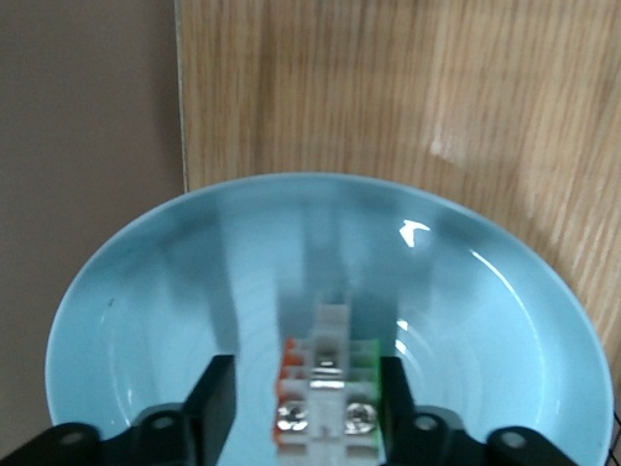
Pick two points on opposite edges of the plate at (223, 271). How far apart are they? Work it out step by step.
Physical span ~ 16.6 cm
Edge pixels: (46, 365), (583, 310)
Span in pixels = sqrt((583 - 46)**2 + (365 - 310)**2) = 540 px
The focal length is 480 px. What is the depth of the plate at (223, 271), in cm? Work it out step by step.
Distance from the camera = focal length * physical span / span in pixels = 480 * 16.6 / 540 = 14.8 cm
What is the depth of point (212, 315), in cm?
16.3
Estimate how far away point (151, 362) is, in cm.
17.3
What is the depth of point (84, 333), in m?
0.157
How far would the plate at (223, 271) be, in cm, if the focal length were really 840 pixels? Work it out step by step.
Distance from the camera = focal length * physical span / span in pixels = 840 * 16.6 / 540 = 25.8 cm
